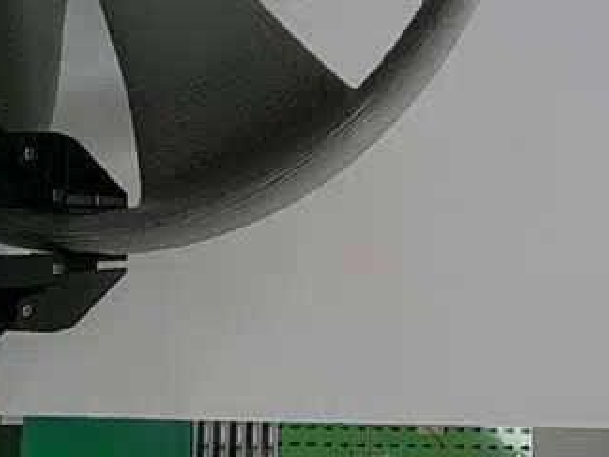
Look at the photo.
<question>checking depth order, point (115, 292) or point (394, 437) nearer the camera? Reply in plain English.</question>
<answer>Closer: point (115, 292)</answer>
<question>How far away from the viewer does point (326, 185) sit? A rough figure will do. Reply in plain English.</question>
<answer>I'd estimate 38 centimetres.</answer>
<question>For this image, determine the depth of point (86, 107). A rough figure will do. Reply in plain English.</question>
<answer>Approximately 37 centimetres.</answer>
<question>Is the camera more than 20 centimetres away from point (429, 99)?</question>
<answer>Yes</answer>
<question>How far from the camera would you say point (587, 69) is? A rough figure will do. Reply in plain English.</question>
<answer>That's 39 centimetres.</answer>
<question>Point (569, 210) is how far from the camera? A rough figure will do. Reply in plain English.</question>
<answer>It's 39 centimetres away.</answer>
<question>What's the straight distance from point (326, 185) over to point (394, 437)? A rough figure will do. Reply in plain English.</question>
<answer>approx 110 centimetres</answer>
